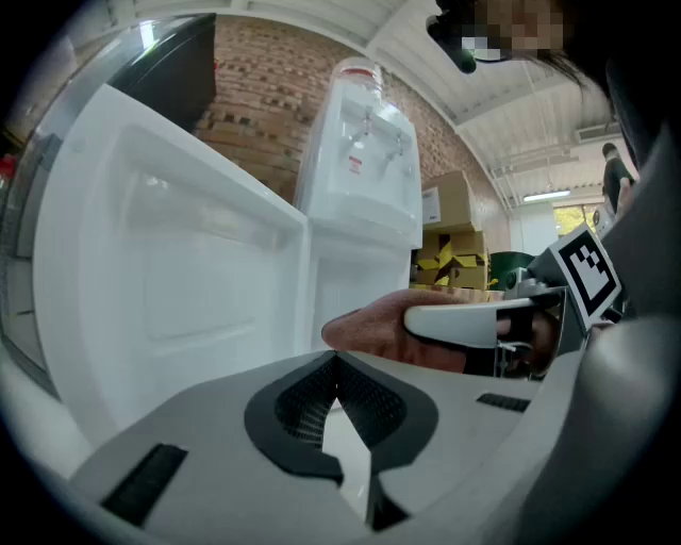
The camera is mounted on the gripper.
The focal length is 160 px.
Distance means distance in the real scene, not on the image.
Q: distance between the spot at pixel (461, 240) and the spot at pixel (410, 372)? Approx. 740 mm
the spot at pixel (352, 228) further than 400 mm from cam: No
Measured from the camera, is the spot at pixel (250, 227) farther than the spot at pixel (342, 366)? Yes
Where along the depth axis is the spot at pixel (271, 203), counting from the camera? Approx. 167 mm
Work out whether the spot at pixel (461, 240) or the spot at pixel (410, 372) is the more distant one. The spot at pixel (461, 240)
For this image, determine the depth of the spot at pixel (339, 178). Approx. 297 mm
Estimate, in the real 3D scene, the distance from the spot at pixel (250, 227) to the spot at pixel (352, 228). Approx. 174 mm
